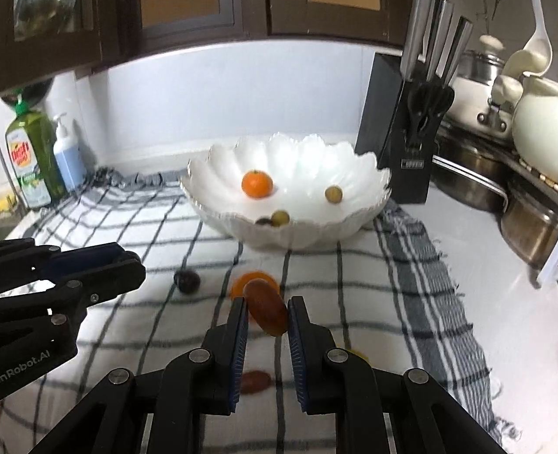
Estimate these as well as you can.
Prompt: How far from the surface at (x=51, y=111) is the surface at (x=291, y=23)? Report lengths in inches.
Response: 22.2 in

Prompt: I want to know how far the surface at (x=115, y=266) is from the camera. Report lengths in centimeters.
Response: 12.5 cm

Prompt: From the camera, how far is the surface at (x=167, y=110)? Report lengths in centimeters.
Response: 46.4 cm

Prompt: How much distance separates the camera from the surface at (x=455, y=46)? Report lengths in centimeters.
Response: 23.0 cm

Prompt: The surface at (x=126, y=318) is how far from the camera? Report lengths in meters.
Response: 0.234 m

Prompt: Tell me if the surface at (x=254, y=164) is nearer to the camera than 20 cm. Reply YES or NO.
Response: NO

